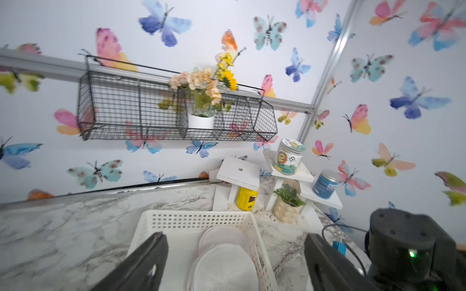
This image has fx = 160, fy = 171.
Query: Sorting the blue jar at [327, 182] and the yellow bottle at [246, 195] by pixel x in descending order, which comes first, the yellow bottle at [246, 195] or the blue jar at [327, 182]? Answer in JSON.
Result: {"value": "the blue jar"}
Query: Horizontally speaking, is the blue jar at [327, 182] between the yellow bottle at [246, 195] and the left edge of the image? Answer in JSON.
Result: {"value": "no"}
